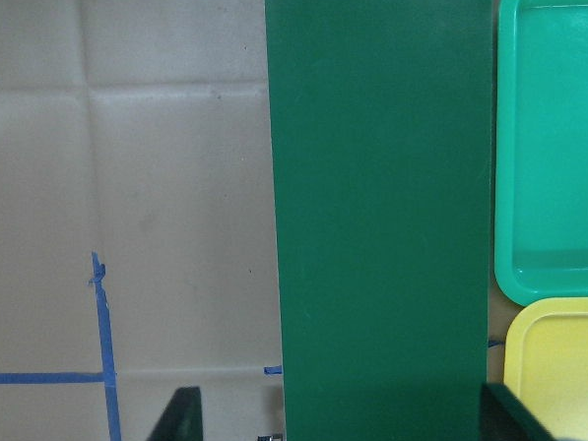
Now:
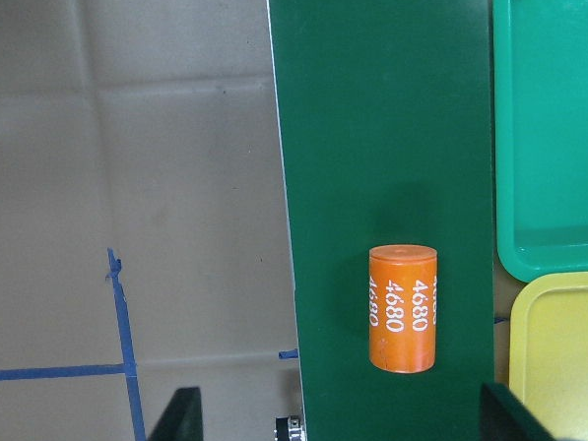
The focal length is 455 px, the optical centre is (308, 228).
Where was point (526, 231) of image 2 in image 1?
[525, 253]
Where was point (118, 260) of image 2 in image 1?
[102, 265]
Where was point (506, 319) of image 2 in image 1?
[501, 343]
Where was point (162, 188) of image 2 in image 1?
[150, 193]
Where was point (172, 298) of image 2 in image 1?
[157, 307]
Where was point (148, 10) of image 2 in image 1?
[144, 10]
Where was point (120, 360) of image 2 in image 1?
[100, 369]
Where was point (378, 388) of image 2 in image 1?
[364, 411]
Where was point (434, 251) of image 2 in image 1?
moved
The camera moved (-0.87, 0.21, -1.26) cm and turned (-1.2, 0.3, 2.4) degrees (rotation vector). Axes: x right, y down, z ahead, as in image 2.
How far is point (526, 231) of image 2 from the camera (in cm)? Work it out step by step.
Match in image 1: (525, 253)
Lens distortion: small
Corrected for the turn = (525, 253) rotated by (1.2, -0.3, -2.4) degrees = (523, 234)
Shift in x = 523 - 526 = -3 px, too small to triangulate
Estimated depth ≈ 40.1 cm
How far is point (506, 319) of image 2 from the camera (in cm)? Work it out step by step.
Match in image 1: (501, 343)
Lens distortion: small
Corrected for the turn = (501, 343) rotated by (1.2, -0.3, -2.4) degrees = (502, 325)
Shift in y = 325 - 319 = 6 px, too small to triangulate
Estimated depth ≈ 41.2 cm
